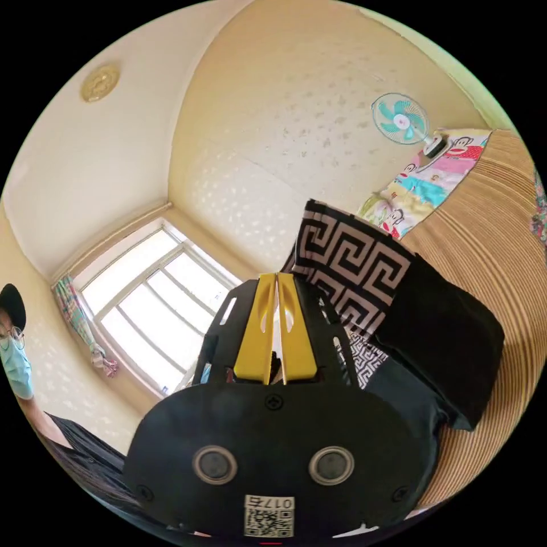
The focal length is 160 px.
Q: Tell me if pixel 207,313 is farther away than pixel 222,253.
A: No
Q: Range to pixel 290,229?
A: The depth of pixel 290,229 is 1.83 metres.
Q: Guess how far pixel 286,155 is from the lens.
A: The photo places pixel 286,155 at a depth of 1.28 metres.
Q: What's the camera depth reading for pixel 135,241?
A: The estimated depth of pixel 135,241 from the camera is 2.09 metres.
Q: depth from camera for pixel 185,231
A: Seen from the camera, pixel 185,231 lies at a depth of 2.39 metres.
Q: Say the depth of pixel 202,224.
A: The camera is separated from pixel 202,224 by 2.40 metres.
